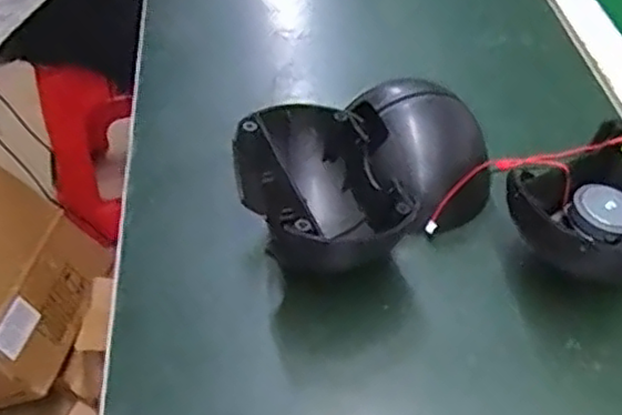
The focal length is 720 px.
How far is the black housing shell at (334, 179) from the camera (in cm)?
46.9
